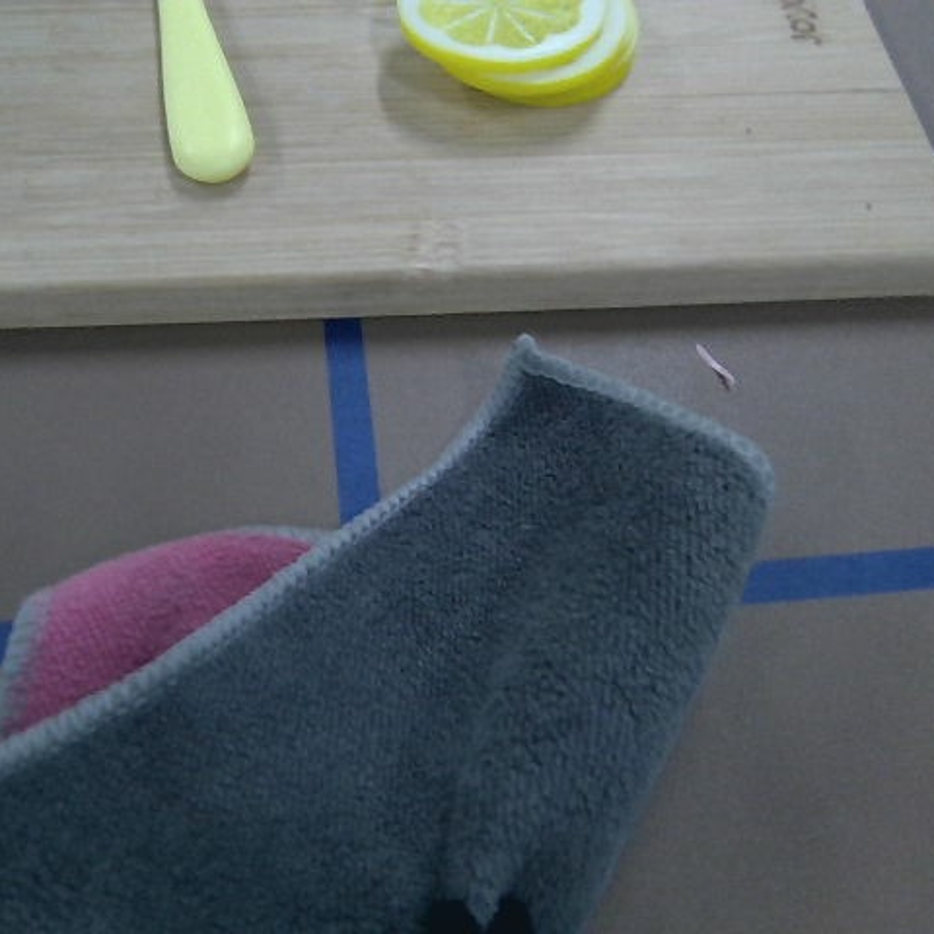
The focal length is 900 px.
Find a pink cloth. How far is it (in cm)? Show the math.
Position in the image: (117, 613)
Edges: (112, 560), (164, 649)
Size in pixels = √((164 − 112)² + (649 − 560)²) = 103 px
Actual size ≈ 2.2 cm
Depth = focal length × actual size / size in pixels = 900 × 2.2 / 103 = 19.2 cm
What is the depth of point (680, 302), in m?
0.240
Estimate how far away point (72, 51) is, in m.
0.268
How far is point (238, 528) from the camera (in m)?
0.210
